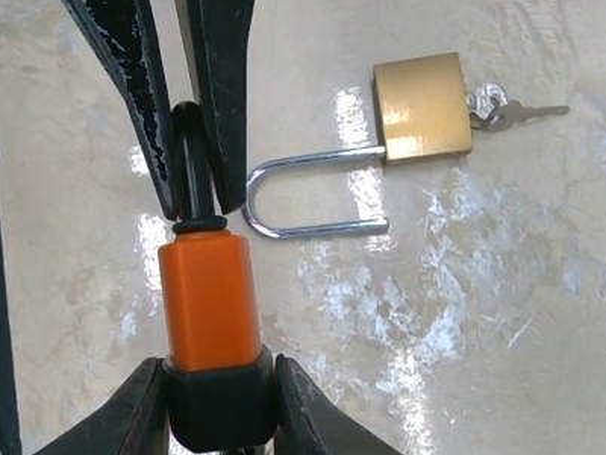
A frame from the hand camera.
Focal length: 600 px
Compared with the jaws, is the key near <511, 112> on the left or the right? right
Ignoring left-right and up-down, how far ahead of the fingers along the approach axis is the key near <511, 112> in millimeters? Number only. 193
